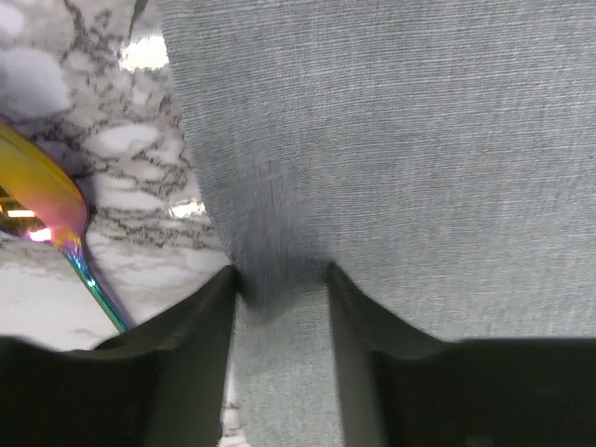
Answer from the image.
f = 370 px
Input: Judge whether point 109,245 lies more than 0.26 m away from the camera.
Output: No.
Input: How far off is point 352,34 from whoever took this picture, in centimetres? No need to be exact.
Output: Approximately 11 cm.
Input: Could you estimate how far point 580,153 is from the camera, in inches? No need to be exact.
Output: Approximately 5 in.
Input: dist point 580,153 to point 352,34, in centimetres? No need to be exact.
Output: Approximately 9 cm.
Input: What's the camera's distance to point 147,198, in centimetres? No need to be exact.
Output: Approximately 14 cm.
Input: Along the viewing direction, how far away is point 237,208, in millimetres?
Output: Approximately 133 mm.
